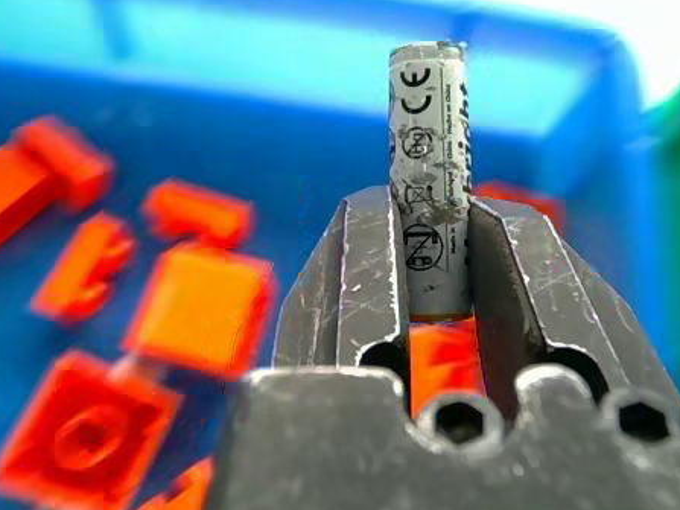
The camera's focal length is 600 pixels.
Prompt: Need the cylindrical silver battery at (431, 184)'s length.
(A) 9.1 centimeters
(B) 4.7 centimeters
(C) 2.5 centimeters
Response: (B)

Prompt: How wide does the cylindrical silver battery at (431, 184) measure?
Response: 1.4 centimeters.

